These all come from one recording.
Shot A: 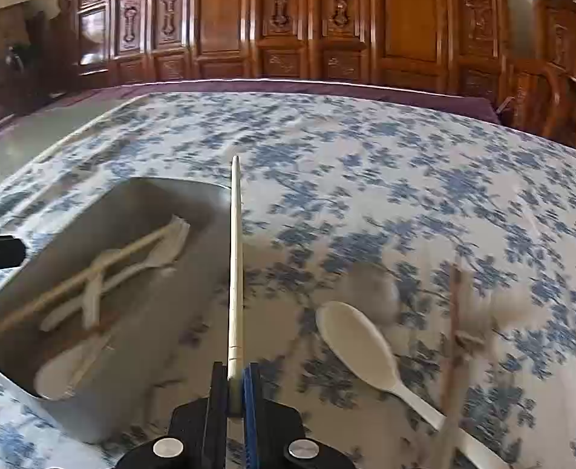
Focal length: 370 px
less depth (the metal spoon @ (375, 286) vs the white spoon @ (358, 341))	the white spoon
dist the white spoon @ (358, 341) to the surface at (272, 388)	58 millimeters
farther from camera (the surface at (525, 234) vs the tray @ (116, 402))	the surface at (525, 234)
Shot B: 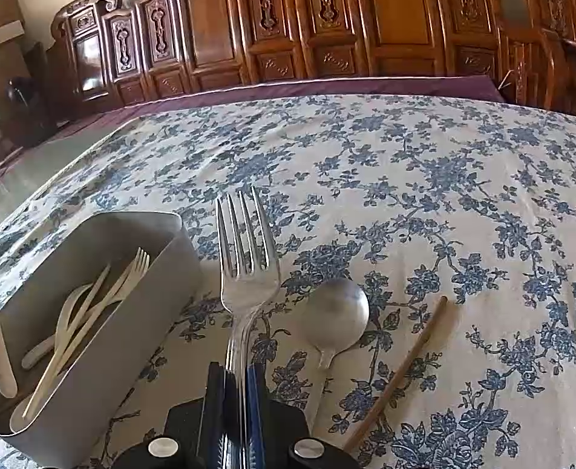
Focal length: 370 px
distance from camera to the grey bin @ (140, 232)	313 millimeters
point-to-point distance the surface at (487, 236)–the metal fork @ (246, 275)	232 millimeters
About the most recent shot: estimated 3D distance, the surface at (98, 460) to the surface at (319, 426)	138 millimeters
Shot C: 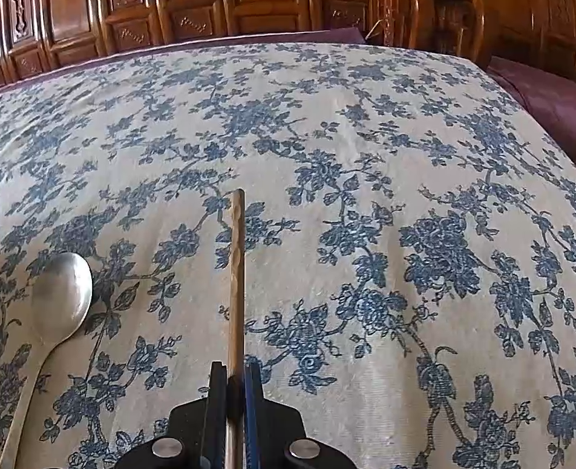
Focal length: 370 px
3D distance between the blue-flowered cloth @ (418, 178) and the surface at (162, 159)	196 millimeters
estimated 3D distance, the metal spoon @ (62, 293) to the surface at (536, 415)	247 millimeters
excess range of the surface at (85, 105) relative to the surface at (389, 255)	207 millimeters
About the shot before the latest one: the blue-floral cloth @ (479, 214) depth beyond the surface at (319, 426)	128 millimeters
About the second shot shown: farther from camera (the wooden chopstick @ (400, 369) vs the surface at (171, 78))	the surface at (171, 78)
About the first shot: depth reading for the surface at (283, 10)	1203 millimeters
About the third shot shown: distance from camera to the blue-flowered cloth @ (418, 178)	256 millimeters
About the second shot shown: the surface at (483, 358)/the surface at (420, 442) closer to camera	the surface at (420, 442)
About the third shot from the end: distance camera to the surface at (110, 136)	582 millimeters
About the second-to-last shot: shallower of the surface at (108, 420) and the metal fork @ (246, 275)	the metal fork @ (246, 275)
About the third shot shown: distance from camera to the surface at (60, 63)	1122 millimeters
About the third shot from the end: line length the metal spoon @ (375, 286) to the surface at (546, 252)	200 millimeters
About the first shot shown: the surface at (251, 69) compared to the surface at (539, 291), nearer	the surface at (539, 291)
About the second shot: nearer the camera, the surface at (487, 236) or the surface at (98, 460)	the surface at (98, 460)
